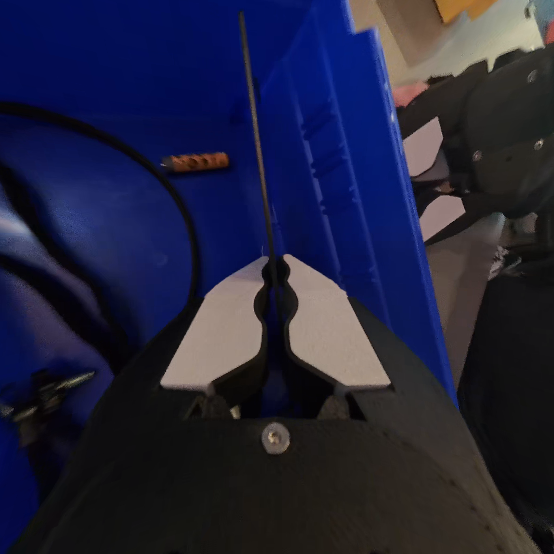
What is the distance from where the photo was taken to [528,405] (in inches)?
11.65

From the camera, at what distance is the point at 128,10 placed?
9.2 cm

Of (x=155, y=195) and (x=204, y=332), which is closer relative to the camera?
(x=204, y=332)

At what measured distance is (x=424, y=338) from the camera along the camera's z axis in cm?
12.1

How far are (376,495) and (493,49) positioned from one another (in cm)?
66.0

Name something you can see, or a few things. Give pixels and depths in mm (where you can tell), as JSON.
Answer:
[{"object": "black cable", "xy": [180, 194]}, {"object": "blue bin", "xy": [150, 60], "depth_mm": 114}, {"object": "dark strap", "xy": [58, 286], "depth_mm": 125}, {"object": "thin black flat plate", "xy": [254, 120], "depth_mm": 98}]

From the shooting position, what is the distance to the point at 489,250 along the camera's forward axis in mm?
372

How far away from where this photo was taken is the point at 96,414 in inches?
2.24

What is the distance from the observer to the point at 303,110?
5.51 inches

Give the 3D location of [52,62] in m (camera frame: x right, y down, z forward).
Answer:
(-0.097, -0.093, 0.101)

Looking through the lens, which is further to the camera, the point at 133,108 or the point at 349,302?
the point at 133,108

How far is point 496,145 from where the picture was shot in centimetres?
14.6

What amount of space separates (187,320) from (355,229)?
0.103 meters

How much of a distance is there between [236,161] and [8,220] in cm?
13.5

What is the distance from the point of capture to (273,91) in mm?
152

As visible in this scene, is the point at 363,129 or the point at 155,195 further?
the point at 155,195

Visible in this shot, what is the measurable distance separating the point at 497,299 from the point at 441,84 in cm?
35.1

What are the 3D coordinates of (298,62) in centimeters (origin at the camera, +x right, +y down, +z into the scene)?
(1.2, -12.1, 13.1)
